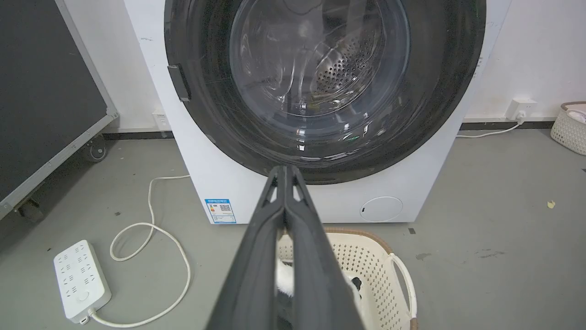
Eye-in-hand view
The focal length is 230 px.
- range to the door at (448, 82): 34.9 cm
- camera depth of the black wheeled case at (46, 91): 73.2 cm
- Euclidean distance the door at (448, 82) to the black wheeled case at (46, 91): 118.1 cm
